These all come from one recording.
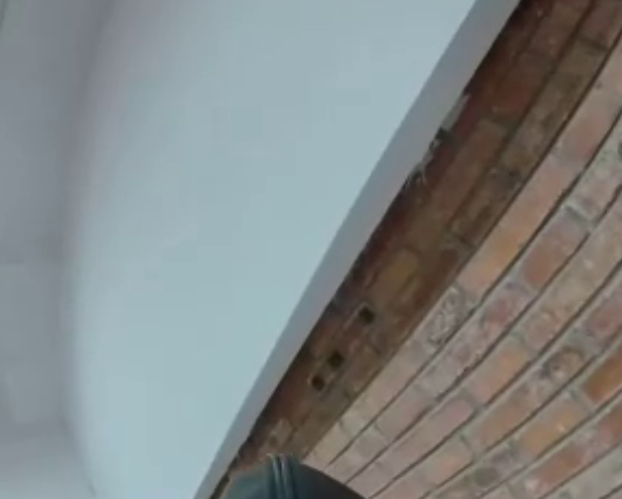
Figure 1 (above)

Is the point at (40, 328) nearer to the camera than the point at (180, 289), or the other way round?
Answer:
The point at (180, 289)
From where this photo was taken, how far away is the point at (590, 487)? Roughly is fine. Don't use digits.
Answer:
Thirty-one centimetres
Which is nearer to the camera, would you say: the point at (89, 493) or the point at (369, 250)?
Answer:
The point at (369, 250)
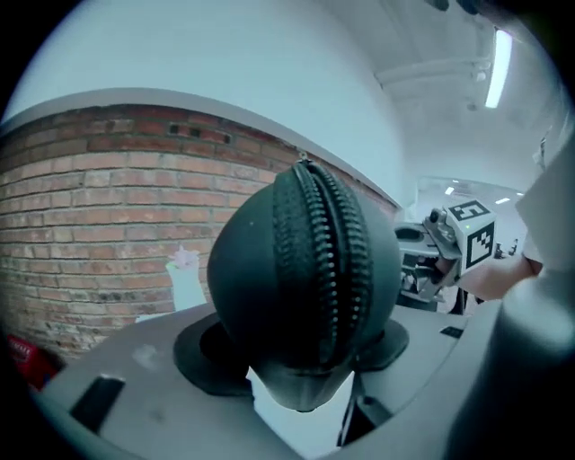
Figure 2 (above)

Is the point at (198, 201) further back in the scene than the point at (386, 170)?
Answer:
Nope
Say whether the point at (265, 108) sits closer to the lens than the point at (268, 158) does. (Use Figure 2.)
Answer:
Yep
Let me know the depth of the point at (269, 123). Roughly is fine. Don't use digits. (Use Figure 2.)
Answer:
Forty-one centimetres
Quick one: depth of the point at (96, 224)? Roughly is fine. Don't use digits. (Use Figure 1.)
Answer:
One hundred twenty-three centimetres
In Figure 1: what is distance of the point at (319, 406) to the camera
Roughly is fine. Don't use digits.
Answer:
Sixty-four centimetres
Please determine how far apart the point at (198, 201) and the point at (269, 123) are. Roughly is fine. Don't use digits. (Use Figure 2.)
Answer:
Thirty-eight centimetres
